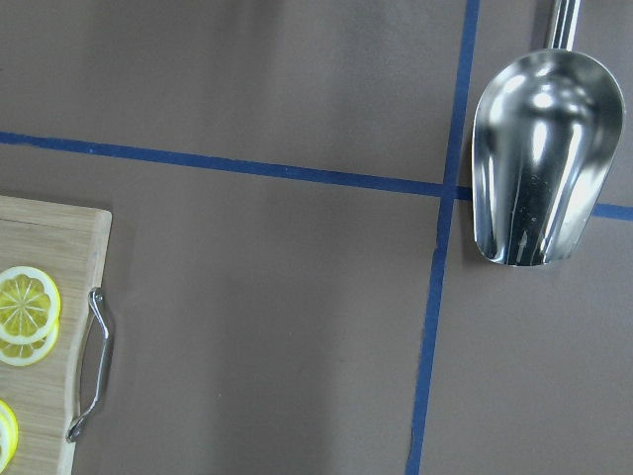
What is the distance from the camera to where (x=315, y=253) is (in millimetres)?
353

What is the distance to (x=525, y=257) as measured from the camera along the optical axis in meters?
0.324

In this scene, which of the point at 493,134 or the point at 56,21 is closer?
the point at 493,134

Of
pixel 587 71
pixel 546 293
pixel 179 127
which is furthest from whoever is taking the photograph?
pixel 179 127

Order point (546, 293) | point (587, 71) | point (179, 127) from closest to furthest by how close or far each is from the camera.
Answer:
point (587, 71), point (546, 293), point (179, 127)

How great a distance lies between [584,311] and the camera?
334mm

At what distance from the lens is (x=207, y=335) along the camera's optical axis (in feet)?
1.167

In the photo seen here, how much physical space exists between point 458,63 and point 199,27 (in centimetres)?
20.9

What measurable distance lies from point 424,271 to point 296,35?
21.2 centimetres

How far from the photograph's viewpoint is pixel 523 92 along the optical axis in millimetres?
310

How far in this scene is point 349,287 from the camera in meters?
0.349

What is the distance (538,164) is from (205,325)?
270mm

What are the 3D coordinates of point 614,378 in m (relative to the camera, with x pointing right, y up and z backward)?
(0.215, -0.103, -0.329)

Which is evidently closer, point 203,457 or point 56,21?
point 203,457

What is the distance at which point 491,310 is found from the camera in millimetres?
339

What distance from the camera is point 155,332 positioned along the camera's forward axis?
0.359 meters

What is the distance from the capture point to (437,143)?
1.147 ft

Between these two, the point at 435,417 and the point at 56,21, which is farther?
the point at 56,21

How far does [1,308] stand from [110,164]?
136 millimetres

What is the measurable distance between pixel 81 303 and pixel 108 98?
166 mm

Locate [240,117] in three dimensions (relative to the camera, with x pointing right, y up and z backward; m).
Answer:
(-0.061, 0.094, -0.364)

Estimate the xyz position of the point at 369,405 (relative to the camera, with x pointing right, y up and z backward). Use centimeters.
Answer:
(3.9, -12.7, -34.3)

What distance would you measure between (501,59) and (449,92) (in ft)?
0.153
